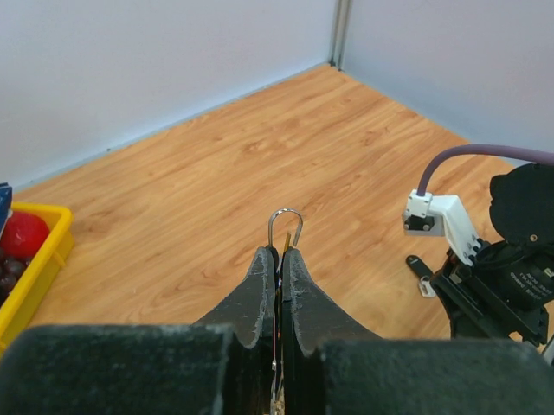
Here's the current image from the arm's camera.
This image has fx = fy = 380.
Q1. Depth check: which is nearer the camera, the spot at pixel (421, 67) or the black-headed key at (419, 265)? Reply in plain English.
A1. Looks like the black-headed key at (419, 265).

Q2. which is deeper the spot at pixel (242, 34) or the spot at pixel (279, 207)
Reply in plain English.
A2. The spot at pixel (242, 34) is farther.

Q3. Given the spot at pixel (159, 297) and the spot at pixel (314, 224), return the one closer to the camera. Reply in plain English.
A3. Closer: the spot at pixel (159, 297)

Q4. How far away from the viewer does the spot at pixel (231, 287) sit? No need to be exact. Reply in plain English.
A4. Looks like 0.51m.

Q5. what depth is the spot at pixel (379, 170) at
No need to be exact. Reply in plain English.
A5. 0.69m.

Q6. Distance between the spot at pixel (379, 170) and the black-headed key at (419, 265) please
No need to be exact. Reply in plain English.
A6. approx 0.21m

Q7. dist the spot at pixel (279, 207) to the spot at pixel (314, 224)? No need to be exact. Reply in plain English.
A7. Looks like 0.07m.

